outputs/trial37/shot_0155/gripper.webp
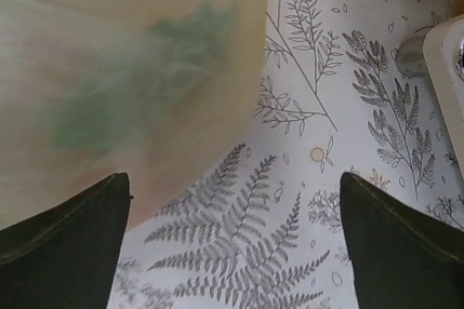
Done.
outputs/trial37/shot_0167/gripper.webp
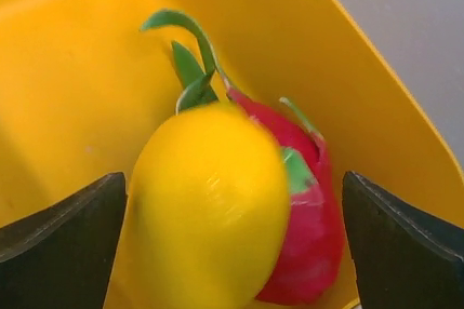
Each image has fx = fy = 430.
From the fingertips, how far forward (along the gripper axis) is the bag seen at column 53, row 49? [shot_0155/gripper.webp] About 3.7 inches along the axis.
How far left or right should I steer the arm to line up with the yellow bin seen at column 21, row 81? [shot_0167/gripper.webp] Something like 5.5 inches to the left.
